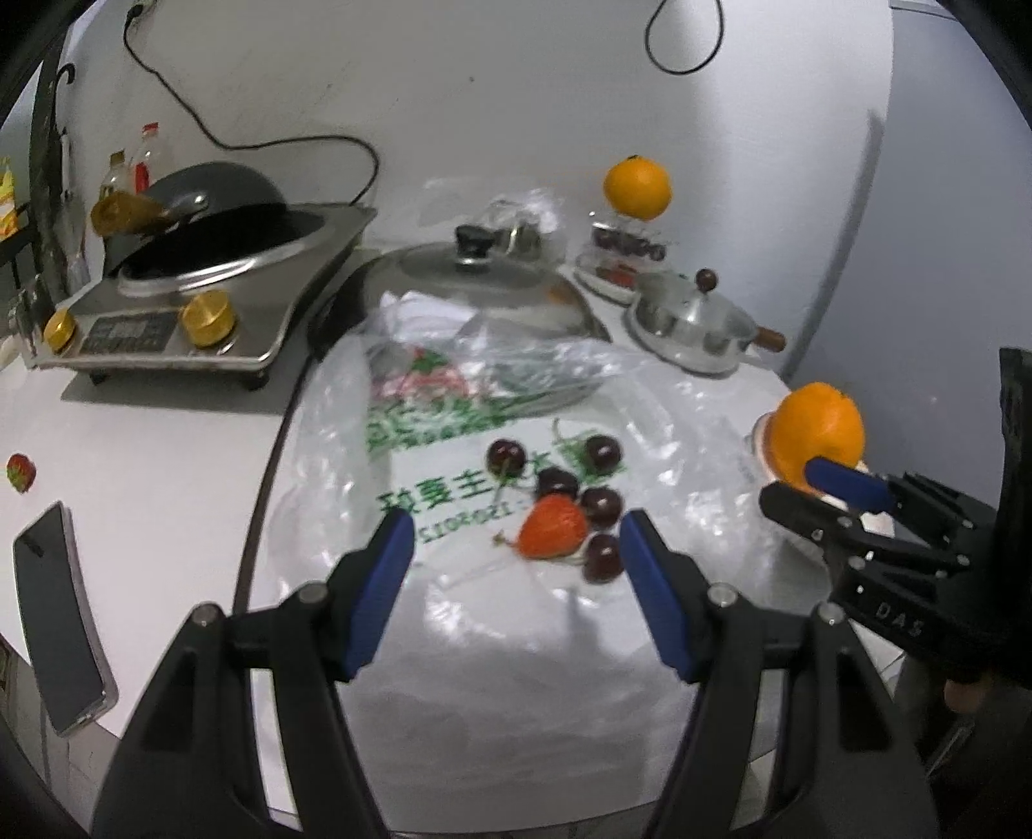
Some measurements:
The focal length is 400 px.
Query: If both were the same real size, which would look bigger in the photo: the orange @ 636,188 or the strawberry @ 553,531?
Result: the strawberry
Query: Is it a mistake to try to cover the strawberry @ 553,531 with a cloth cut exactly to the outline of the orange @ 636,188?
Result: no
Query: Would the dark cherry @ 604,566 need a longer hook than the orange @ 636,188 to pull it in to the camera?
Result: no
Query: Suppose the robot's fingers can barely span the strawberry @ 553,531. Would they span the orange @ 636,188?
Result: no
